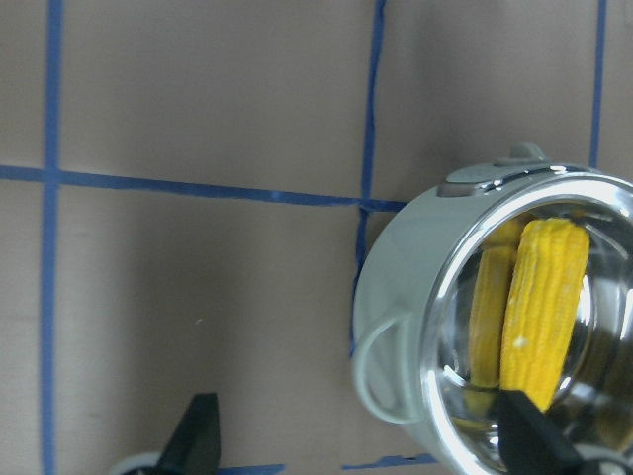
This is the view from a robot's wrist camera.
How far past the fingertips, in the pointing direction, is the corn at column 552, row 254 (cm)?
Still 19.0 cm.
is the corn at column 552, row 254 left of the jaws
no
How much do I need to move up or down, in my own frame, to center the gripper on the corn at column 552, row 254 (cm)?
Shift 2.5 cm up to line up.
